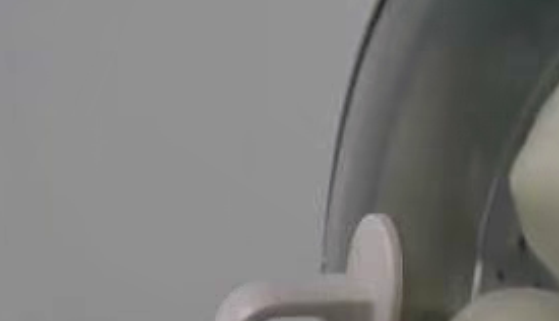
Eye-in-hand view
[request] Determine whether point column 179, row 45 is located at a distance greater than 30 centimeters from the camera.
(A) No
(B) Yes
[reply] (B)
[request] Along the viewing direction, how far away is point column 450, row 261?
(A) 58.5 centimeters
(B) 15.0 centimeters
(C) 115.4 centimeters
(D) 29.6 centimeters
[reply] (D)
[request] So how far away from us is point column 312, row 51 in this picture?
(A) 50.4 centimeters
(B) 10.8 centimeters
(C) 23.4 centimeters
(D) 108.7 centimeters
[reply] (A)
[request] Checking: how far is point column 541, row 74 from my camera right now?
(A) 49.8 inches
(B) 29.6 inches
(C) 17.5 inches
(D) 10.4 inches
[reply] (D)
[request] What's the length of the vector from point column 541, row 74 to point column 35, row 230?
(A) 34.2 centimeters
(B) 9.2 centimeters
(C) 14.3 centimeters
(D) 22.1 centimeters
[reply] (A)
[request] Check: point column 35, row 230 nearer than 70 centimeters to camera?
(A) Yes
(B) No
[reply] (A)
